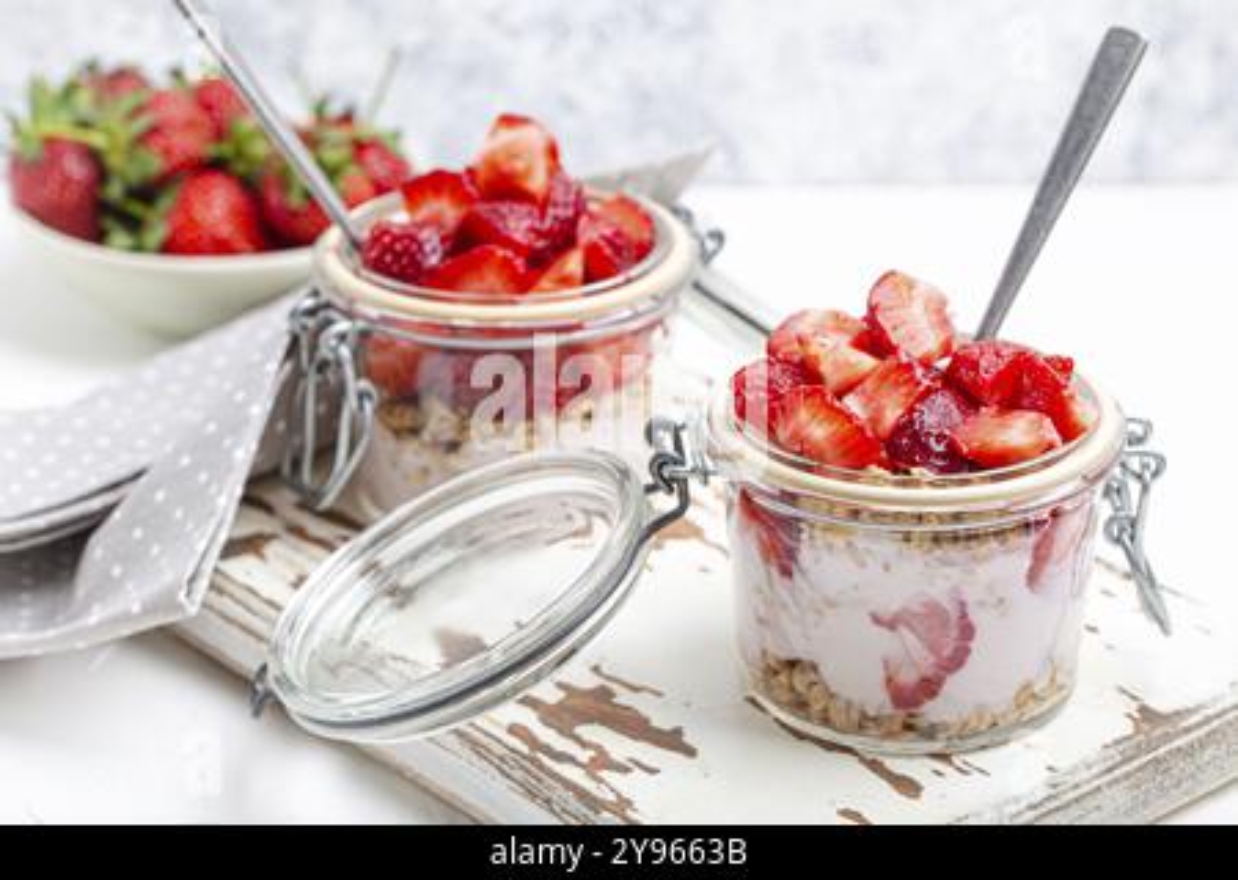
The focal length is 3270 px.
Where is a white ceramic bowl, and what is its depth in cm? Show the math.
Location: (166, 279)
Edges: (26, 246), (303, 281)
Apparent size = sqrt((303 - 26)^2 + (281 - 246)^2) = 279 px
Physical size: about 9.2 cm
Distance from the camera = focal length * physical size / apparent size = 3270 * 9.2 / 279 = 107.8 cm
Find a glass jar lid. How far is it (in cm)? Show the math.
Location: (460, 598)
Edges: (281, 702), (645, 488)
Apparent size = sqrt((645 - 281)^2 + (702 - 488)^2) = 422 px
Physical size: about 10.7 cm
Distance from the camera = focal length * physical size / apparent size = 3270 * 10.7 / 422 = 82.9 cm
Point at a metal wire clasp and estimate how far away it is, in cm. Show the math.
Location: (317, 397)
Edges: (326, 507), (328, 306)
Apparent size = sqrt((328 - 326)^2 + (507 - 306)^2) = 201 px
Physical size: about 5.7 cm
Distance from the camera = focal length * physical size / apparent size = 3270 * 5.7 / 201 = 92.7 cm
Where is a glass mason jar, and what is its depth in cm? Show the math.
Location: (914, 587)
Edges: (738, 598), (1085, 581)
Apparent size = sqrt((1085 - 738)^2 + (598 - 581)^2) = 347 px
Physical size: about 8.3 cm
Distance from the camera = focal length * physical size / apparent size = 3270 * 8.3 / 347 = 78.2 cm
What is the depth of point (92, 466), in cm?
93.7
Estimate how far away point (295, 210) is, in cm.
107.2
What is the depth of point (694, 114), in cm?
140.0
